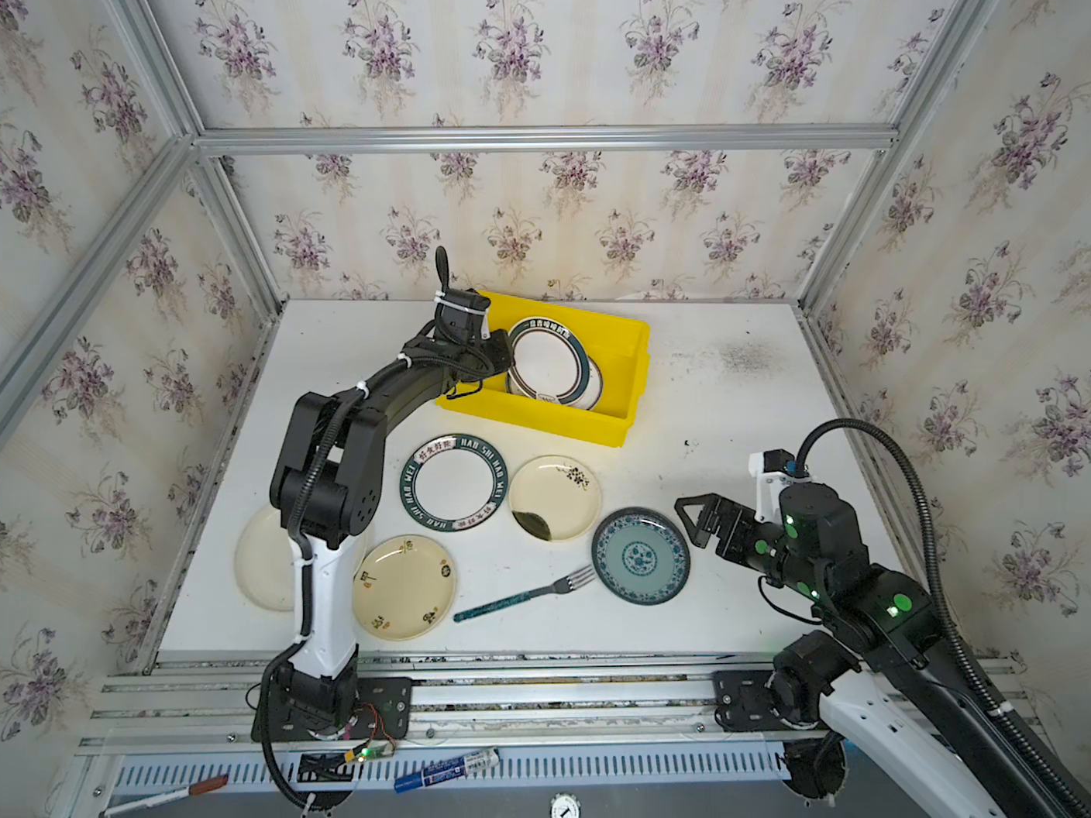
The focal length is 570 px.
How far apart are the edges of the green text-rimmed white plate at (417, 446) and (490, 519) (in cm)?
18.3
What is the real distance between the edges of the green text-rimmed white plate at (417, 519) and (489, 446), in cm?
17.1
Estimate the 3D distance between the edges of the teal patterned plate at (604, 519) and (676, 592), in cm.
14.8
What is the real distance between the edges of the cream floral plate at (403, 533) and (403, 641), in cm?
15.0
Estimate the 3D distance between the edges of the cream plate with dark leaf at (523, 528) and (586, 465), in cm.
15.2
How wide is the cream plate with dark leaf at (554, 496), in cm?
14.7
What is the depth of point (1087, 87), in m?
0.70
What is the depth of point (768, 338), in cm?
119.8
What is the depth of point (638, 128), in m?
1.02
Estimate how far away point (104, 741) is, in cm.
71.6
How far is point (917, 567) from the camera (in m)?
0.89
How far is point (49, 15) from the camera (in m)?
0.69
